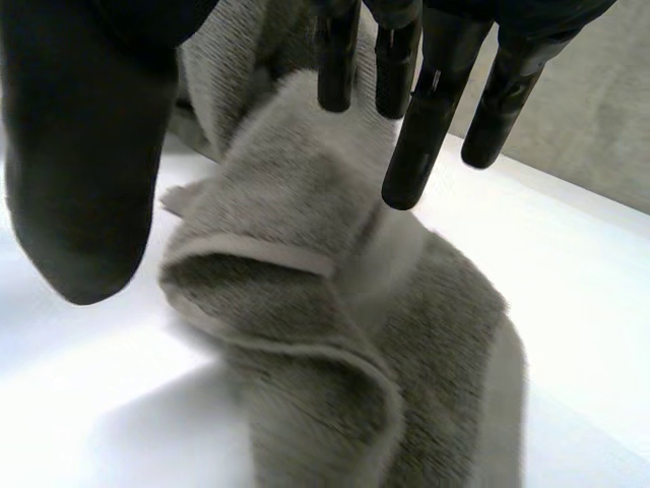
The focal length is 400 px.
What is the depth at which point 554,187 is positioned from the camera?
57.5 cm

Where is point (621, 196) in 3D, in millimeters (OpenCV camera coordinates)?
(452, -66, 597)

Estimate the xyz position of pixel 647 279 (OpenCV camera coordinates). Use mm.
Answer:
(301, 35, 365)

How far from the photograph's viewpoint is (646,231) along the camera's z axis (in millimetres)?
481

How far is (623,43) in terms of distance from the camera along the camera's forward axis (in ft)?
1.84

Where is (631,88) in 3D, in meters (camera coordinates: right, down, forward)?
(0.441, -0.216, 0.564)

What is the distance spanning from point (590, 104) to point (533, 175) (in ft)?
0.44

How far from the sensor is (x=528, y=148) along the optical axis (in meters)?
0.67

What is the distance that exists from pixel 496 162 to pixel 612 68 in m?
0.20

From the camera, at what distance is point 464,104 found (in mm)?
732

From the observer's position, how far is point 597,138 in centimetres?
60.4

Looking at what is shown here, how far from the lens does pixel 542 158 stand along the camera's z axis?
66.1 cm

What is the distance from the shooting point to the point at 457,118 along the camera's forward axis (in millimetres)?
745

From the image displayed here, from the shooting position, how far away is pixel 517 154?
2.254 ft
